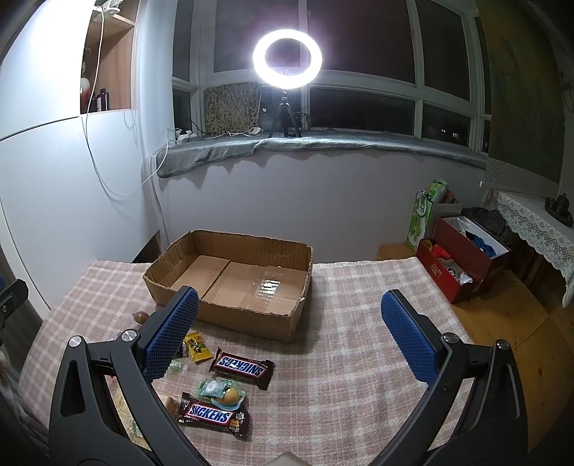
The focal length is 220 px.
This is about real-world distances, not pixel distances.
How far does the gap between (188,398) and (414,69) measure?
80.15 inches

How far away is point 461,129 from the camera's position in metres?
1.364

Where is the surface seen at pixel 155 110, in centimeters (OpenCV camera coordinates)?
(-57.0, -49.5, 72.3)

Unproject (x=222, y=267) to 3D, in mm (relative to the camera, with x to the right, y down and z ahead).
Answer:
(-131, 82, 420)

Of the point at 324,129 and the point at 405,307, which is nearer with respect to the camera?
the point at 405,307

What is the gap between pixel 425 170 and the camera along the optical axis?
0.772 m

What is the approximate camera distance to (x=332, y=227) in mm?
874

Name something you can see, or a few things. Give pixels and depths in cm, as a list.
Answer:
- wrapped egg-like snack [222, 392]: 18.2 cm
- tripod [285, 109]: 77.4 cm
- green bag [426, 214]: 76.9 cm
- red box [462, 258]: 60.4 cm
- yellow packet [197, 346]: 25.5 cm

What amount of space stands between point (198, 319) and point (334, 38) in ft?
5.607

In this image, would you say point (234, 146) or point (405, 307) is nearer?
point (405, 307)

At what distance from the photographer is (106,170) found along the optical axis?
49.7 cm

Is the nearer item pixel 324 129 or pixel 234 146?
pixel 234 146

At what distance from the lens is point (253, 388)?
0.212m

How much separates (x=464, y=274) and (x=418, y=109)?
1342 mm

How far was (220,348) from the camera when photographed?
251mm

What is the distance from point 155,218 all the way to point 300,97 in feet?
3.771

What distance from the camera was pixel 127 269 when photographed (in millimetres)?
403

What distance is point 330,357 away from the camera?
0.252 metres
